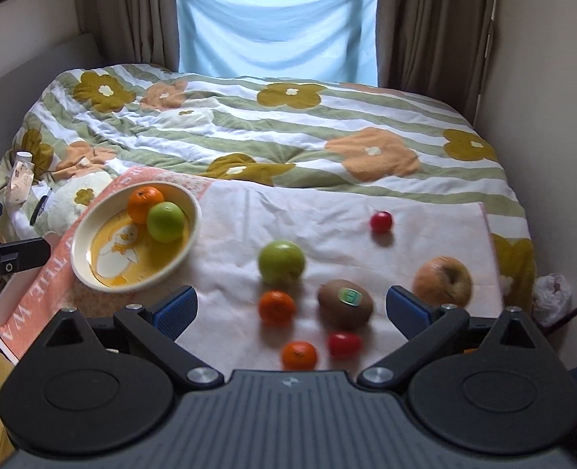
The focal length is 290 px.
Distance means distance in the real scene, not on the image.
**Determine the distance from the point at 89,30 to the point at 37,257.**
186.8 centimetres

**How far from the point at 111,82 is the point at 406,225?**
141.6 centimetres

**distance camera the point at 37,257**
13.2 centimetres

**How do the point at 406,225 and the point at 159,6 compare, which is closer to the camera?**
The point at 406,225

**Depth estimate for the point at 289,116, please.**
99.0 centimetres

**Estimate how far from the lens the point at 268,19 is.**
126.0 centimetres

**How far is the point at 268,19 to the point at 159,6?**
60.9 centimetres

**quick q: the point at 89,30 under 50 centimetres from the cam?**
No

